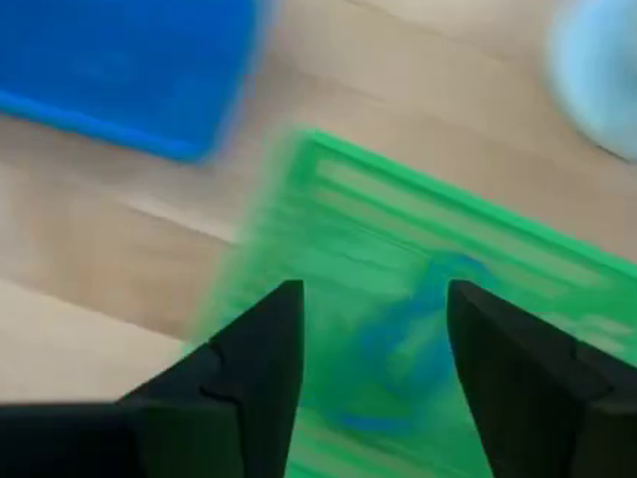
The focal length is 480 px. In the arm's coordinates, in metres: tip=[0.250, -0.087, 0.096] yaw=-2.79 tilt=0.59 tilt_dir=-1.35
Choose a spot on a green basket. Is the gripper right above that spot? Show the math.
Green basket: pixel (363, 229)
Spot straight below the gripper: (339, 316)
Error right in the image ≈ 0.011 m
Error up in the image ≈ 0.040 m
Image right, in the arm's axes = (cos(yaw), sin(yaw)) = (cos(-2.79), sin(-2.79)) = (-0.939, -0.344)
Image up, in the arm's axes = (-sin(yaw), cos(yaw)) = (0.344, -0.939)
Move = error right * image right + error up * image up = 0.011 * (-0.939, -0.344) + 0.040 * (0.344, -0.939) = (0.003, -0.041) m
Target = tip + move = (0.250, -0.087) + (0.003, -0.041) = (0.253, -0.128) m
Distance to move = sqrt(0.003^2 + (-0.041)^2) = 0.041 m
Lined up (within 0.02 m)? 0.041 >= 0.02, so no
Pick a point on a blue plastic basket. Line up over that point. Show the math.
Blue plastic basket: pixel (95, 43)
Spot straight below the gripper: (339, 316)
Error right in the image ≈ -0.117 m
Error up in the image ≈ 0.127 m
Image right, in the arm's axes = (cos(yaw), sin(yaw)) = (cos(-2.79), sin(-2.79)) = (-0.939, -0.344)
Image up, in the arm's axes = (-sin(yaw), cos(yaw)) = (0.344, -0.939)
Move = error right * image right + error up * image up = -0.117 * (-0.939, -0.344) + 0.127 * (0.344, -0.939) = (0.154, -0.079) m
Target = tip + move = (0.250, -0.087) + (0.154, -0.079) = (0.404, -0.166) m
Distance to move = sqrt(0.154^2 + (-0.079)^2) = 0.173 m
Lined up already (within 0.02 m)? 0.173 >= 0.02, so no
